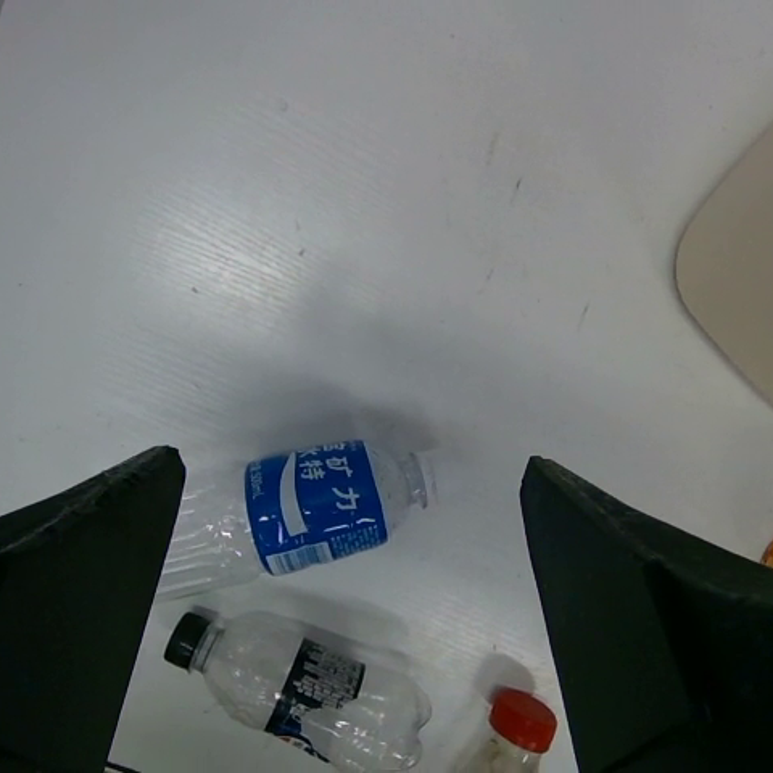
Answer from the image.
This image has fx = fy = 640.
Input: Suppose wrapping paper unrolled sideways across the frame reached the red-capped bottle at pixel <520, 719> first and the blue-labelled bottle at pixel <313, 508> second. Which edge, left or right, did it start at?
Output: right
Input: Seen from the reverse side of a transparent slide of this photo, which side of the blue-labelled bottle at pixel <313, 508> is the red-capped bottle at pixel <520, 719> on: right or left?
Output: left
